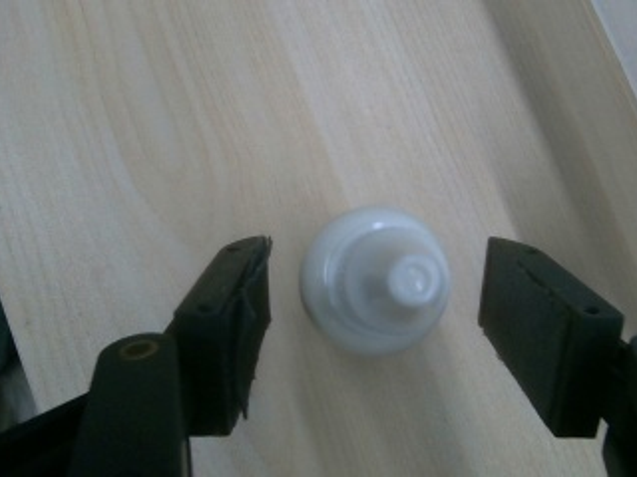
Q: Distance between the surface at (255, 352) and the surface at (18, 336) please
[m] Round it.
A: 0.09 meters.
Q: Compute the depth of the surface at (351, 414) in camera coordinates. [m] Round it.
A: 0.13 meters.
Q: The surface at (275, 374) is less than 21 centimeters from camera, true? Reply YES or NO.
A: YES.
